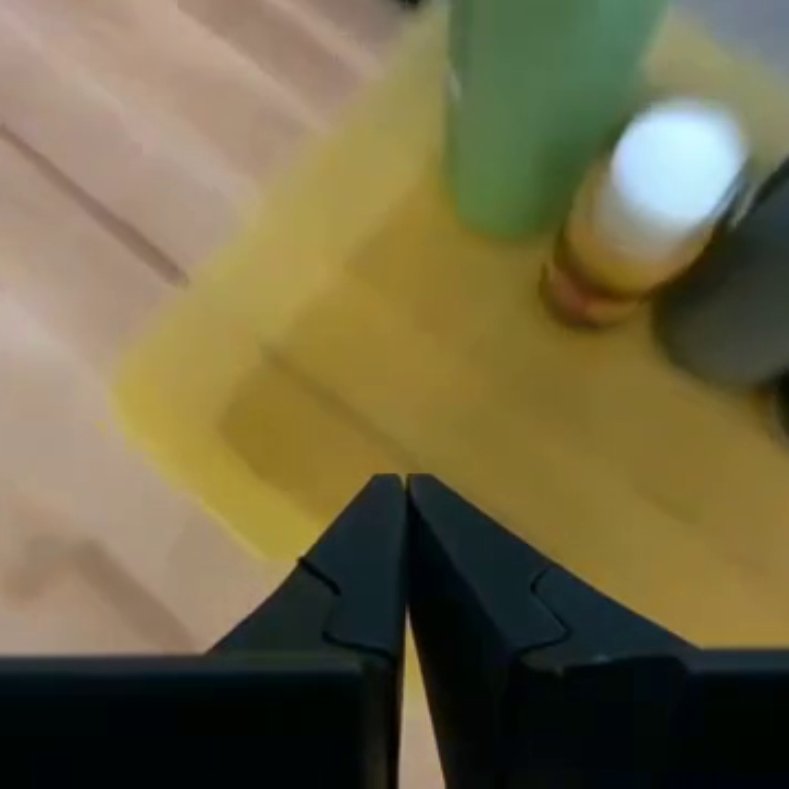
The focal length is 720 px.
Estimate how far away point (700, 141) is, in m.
0.150
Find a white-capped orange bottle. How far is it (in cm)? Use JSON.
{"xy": [656, 196], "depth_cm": 15.1}
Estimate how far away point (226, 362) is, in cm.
25.8
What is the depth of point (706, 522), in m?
0.230
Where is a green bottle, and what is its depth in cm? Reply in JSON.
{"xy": [544, 53], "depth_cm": 15.3}
